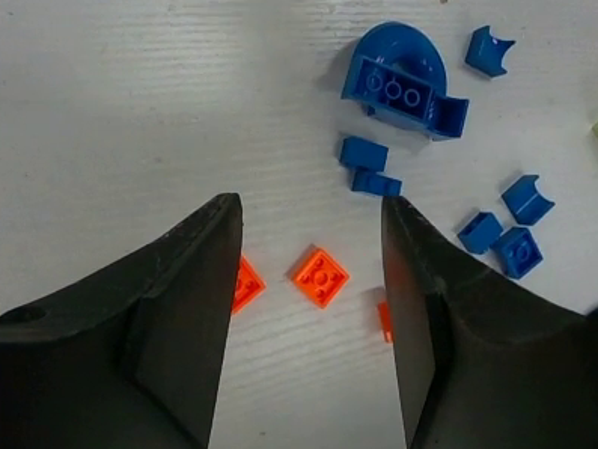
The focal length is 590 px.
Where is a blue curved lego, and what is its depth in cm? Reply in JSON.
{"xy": [524, 202], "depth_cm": 25.3}
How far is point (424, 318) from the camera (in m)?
0.082
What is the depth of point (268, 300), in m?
0.211
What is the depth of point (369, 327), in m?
0.225
